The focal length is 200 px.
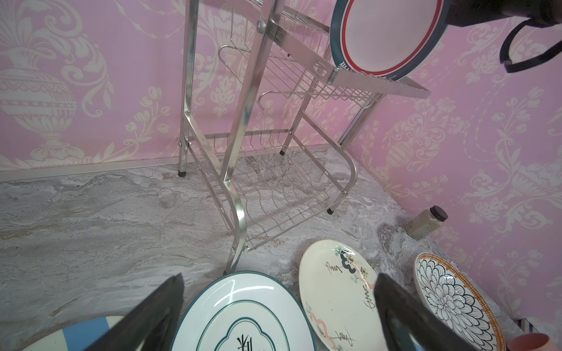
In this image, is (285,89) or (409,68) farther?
(285,89)

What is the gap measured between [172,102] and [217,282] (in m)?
0.33

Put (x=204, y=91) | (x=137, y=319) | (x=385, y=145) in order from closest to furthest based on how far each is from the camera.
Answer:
1. (x=137, y=319)
2. (x=204, y=91)
3. (x=385, y=145)

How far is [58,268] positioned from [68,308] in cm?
5.4

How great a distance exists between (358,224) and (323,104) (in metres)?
0.37

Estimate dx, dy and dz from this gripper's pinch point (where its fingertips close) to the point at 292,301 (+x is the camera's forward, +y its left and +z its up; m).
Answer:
(0.231, -0.023, -0.149)

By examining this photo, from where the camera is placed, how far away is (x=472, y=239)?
24.22 inches

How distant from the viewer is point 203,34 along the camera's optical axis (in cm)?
34.7

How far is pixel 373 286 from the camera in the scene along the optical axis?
418 millimetres

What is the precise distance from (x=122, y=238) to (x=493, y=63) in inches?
37.13

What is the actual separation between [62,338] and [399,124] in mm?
923

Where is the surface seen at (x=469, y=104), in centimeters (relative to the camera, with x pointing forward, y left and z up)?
(58.4, -56.4, 18.6)

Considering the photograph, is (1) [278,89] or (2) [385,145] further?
(2) [385,145]

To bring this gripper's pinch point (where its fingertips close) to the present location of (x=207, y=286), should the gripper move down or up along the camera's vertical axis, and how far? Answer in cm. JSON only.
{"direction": "down", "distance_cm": 10.5}

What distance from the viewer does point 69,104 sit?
1.036 ft

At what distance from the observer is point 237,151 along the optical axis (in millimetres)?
242

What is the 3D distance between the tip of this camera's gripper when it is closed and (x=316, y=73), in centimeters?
13.6

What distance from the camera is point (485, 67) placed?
551 millimetres

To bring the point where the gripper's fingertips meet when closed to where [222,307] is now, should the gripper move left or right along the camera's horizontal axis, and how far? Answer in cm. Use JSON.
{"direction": "left", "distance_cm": 8.3}

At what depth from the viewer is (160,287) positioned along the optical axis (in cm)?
8.0

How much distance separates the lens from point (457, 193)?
0.63m

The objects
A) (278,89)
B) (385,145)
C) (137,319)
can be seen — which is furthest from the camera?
(385,145)

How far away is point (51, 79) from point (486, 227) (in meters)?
1.03

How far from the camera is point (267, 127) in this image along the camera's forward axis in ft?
1.93

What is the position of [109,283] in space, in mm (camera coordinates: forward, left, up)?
(270, 232, -143)

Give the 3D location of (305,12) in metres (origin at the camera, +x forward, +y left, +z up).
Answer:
(0.415, -0.056, 0.314)

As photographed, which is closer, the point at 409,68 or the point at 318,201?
the point at 409,68
